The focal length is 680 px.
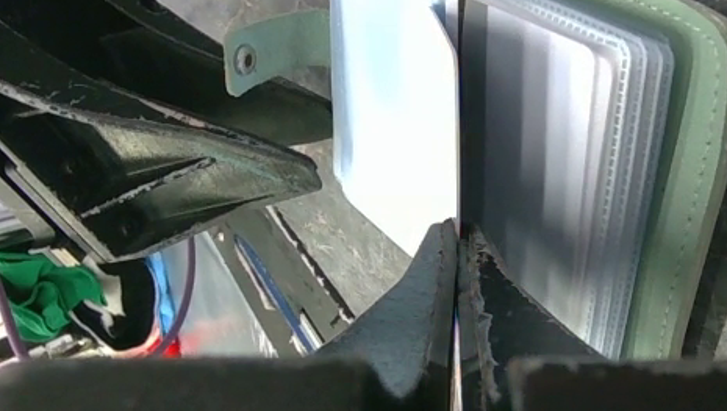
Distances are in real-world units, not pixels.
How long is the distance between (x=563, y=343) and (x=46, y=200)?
20.6 cm

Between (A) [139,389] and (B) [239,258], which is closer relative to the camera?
(A) [139,389]

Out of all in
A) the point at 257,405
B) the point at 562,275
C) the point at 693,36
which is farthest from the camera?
the point at 562,275

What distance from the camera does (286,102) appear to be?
0.251 m

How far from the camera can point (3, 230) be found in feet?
2.818

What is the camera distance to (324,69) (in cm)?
25.5

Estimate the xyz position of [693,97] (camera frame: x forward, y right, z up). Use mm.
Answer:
(103, 54, 18)

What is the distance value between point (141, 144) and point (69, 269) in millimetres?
756

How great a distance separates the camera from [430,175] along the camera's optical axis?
0.181 meters

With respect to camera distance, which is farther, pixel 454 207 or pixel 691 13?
pixel 454 207

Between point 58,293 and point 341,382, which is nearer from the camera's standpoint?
point 341,382

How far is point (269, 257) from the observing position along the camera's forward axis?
421mm

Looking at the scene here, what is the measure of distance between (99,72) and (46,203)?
2.00 inches

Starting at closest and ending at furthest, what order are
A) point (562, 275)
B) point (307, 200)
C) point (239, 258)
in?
point (562, 275)
point (307, 200)
point (239, 258)

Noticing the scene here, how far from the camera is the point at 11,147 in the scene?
0.742 feet

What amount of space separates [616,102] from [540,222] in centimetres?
3.9

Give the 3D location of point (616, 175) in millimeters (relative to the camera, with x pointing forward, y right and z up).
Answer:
(115, 45, 5)

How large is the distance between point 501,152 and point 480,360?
0.265ft

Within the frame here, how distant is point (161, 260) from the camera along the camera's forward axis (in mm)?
934

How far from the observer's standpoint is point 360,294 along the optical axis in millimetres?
296

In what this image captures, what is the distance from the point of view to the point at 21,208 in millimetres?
246

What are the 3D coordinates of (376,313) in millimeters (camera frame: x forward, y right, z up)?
(96, 2, -15)
